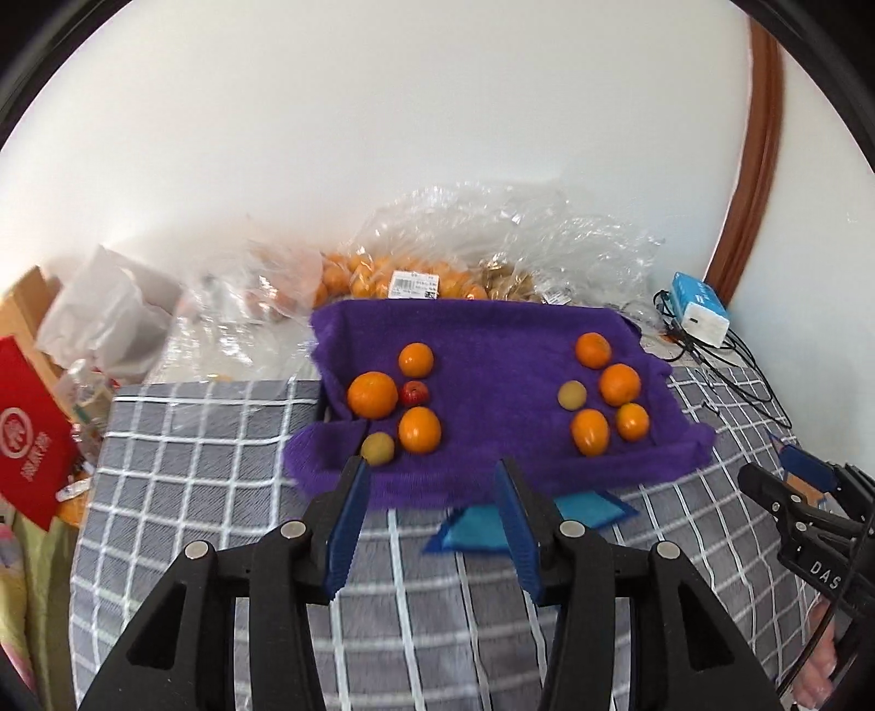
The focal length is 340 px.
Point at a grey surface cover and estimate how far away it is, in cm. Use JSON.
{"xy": [417, 630], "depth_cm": 16.2}
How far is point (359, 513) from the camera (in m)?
0.09
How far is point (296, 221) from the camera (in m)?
0.41
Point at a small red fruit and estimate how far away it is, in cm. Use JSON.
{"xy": [414, 391], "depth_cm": 27.8}
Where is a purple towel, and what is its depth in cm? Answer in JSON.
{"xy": [502, 356], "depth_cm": 34.0}
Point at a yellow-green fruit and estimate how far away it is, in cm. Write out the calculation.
Position in the image: (378, 448)
Opposite edges: (368, 436), (389, 461)
Apparent span = √((389 − 368)² + (461 − 436)²) = 33 px
Physical span ≈ 2.4 cm
Depth = focal length × physical span ÷ apparent span = 340 × 2.4 ÷ 33 = 24.7 cm
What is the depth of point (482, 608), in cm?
17.5
